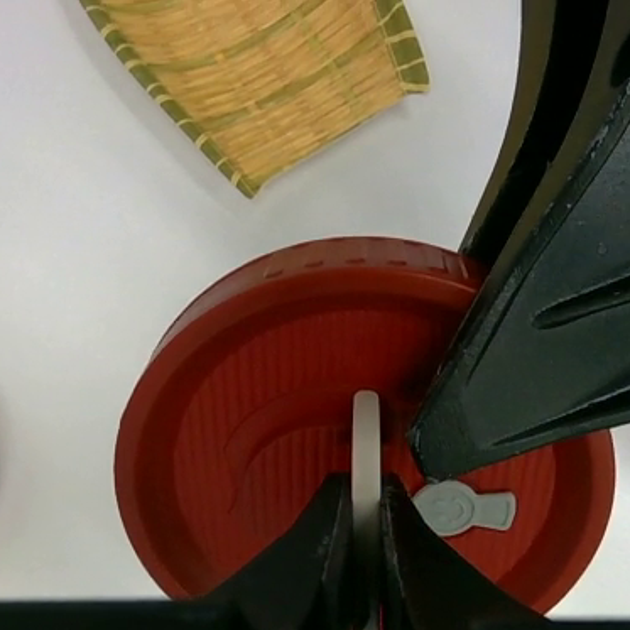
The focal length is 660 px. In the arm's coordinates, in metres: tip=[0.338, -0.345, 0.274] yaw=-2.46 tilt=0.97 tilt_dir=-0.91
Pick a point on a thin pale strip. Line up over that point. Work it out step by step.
Thin pale strip: pixel (365, 426)
Going straight down, the gripper lands at: (353, 473)
Error right in the image ≈ 0.000 m
Error up in the image ≈ 0.013 m
Image right, in the arm's axes = (cos(yaw), sin(yaw)) = (cos(-2.46), sin(-2.46)) = (-0.777, -0.630)
Image up, in the arm's axes = (-sin(yaw), cos(yaw)) = (0.630, -0.777)
Move = error right · image right + error up · image up = 0.000 · (-0.777, -0.630) + 0.013 · (0.630, -0.777) = (0.008, -0.010) m
Target = tip + move = (0.338, -0.345) + (0.008, -0.010) = (0.346, -0.355) m
Distance to move = √(0.008² + (-0.010)²) = 0.013 m
Lined up already (within 0.02 m)? 0.013 < 0.02, so yes
